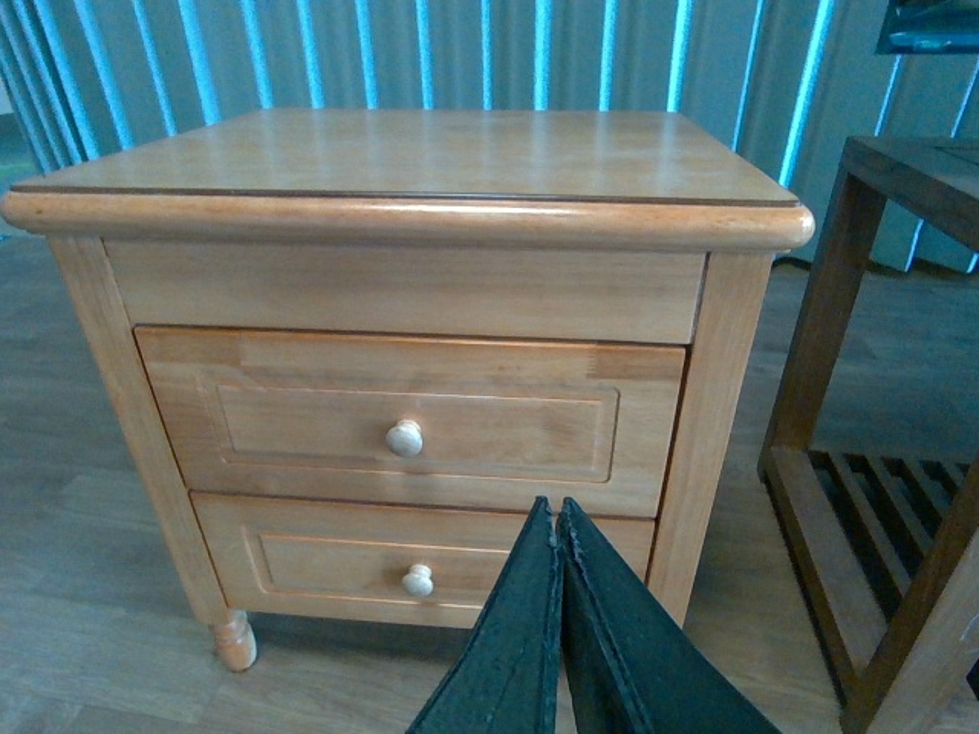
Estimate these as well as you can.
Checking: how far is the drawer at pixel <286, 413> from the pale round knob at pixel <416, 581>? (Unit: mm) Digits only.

175

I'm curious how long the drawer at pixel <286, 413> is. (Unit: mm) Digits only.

368

